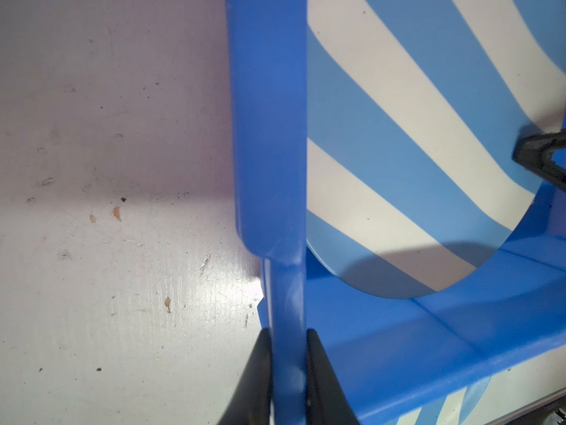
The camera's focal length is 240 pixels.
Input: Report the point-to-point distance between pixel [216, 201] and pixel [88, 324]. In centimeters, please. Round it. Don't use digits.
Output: ten centimetres
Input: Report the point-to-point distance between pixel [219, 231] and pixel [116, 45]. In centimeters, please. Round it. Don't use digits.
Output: eleven centimetres
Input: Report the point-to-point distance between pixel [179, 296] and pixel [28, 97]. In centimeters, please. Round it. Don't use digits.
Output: thirteen centimetres
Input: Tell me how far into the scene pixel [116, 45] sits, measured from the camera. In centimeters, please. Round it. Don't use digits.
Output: thirteen centimetres
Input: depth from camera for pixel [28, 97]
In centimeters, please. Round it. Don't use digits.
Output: twelve centimetres
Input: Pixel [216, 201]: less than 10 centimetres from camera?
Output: no
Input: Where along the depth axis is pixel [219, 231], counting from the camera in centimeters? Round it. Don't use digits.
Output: sixteen centimetres
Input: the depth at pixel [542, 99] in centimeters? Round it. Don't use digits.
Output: fifteen centimetres
